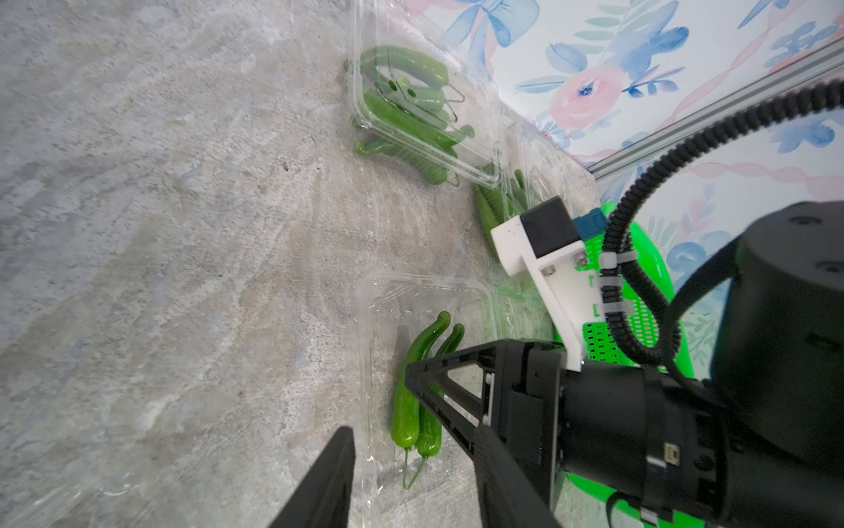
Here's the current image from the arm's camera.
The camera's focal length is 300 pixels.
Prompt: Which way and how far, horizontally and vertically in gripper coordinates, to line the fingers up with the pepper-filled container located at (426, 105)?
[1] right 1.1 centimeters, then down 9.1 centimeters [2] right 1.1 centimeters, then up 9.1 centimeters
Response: 2

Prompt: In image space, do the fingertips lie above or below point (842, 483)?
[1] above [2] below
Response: 1

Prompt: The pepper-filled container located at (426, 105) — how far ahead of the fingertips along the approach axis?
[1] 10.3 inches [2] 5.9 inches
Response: 1

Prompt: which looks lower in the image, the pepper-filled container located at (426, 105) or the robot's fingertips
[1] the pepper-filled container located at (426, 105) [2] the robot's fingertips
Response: 2

